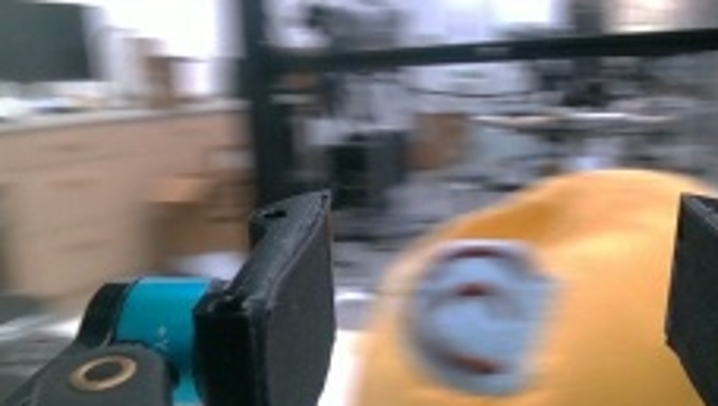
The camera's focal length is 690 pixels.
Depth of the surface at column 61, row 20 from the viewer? ~339.4cm
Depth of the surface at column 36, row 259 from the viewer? ~293.3cm
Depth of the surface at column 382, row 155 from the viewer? ~381.1cm
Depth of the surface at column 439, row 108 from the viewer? ~422.0cm
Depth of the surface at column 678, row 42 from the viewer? ~126.1cm
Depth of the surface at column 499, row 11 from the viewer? ~475.6cm
